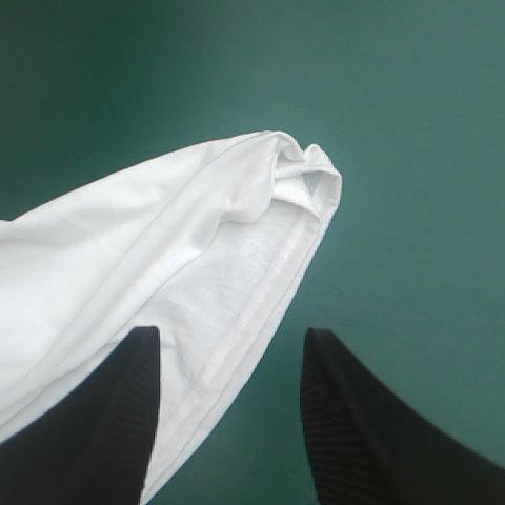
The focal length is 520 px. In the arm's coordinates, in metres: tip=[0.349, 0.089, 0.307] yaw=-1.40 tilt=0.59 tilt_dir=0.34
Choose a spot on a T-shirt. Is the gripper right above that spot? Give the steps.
T-shirt: pixel (101, 264)
Where the gripper would land: (262, 353)
Error right in the picture ≈ -0.108 m
Error up in the picture ≈ 0.057 m
Picture right, in the arm's axes = (cos(yaw), sin(yaw)) = (cos(-1.40), sin(-1.40)) = (0.170, -0.985)
Picture up, in the arm's axes = (-sin(yaw), cos(yaw)) = (0.985, 0.170)
Move = error right × picture right + error up × picture up = -0.108 × (0.170, -0.985) + 0.057 × (0.985, 0.170) = (0.038, 0.116) m
Target = tip + move = (0.349, 0.089) + (0.038, 0.116) = (0.387, 0.205) m
Length of the move = √(0.038² + 0.116²) = 0.122 m
Lined up (within 0.02 m)? 0.122 ≥ 0.02, so no
